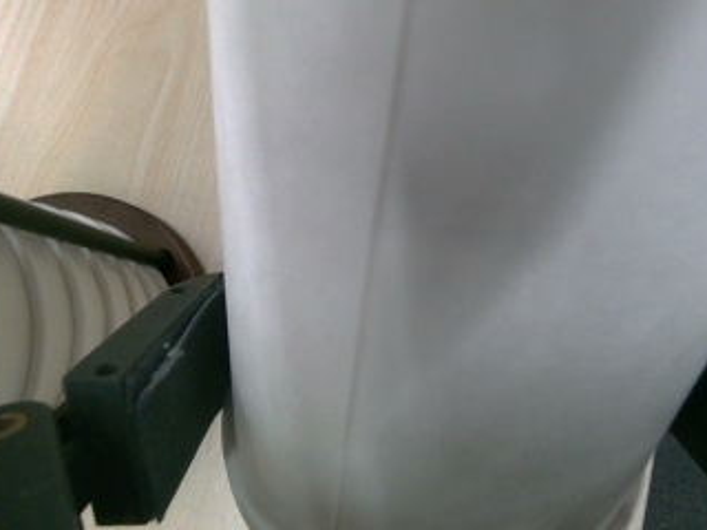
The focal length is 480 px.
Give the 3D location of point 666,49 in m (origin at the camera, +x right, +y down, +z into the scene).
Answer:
(0.024, -0.016, 0.035)

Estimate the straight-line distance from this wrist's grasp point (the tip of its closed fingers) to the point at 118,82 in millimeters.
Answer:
178

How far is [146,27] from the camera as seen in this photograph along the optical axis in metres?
0.217

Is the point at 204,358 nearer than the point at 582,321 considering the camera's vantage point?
No

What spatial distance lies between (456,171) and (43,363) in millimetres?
118

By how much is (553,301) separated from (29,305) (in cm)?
11.8

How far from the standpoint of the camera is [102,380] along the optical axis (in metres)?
0.059

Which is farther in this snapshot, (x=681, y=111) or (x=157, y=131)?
(x=157, y=131)

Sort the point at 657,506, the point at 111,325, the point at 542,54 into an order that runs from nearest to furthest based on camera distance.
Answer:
the point at 542,54, the point at 111,325, the point at 657,506

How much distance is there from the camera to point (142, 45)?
0.707ft

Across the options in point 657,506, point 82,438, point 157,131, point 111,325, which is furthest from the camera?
point 657,506

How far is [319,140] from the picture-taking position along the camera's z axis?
0.042 meters

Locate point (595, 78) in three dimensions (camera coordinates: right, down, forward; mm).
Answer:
(19, -14, 36)

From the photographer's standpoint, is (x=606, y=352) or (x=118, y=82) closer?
(x=606, y=352)

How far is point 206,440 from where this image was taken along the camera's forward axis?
0.628 ft

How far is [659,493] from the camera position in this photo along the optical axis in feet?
0.810

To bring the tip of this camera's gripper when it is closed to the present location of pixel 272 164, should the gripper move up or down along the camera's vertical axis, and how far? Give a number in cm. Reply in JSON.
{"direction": "up", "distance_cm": 1.7}

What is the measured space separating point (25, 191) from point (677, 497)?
1.148 ft

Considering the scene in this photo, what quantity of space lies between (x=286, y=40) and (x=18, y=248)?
10.8 cm

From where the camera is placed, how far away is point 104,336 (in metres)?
0.141

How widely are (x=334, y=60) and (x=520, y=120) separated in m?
0.016

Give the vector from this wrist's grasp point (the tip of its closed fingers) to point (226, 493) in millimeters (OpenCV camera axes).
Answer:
(-66, 81, 76)

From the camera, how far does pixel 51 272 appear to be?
0.125 metres

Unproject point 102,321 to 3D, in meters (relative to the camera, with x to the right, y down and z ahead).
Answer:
(-0.071, 0.016, 0.140)

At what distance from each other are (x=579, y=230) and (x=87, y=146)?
0.722 feet

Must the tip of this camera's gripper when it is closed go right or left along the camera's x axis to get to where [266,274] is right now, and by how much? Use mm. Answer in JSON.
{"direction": "left", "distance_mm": 26}

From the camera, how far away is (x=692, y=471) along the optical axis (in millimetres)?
248
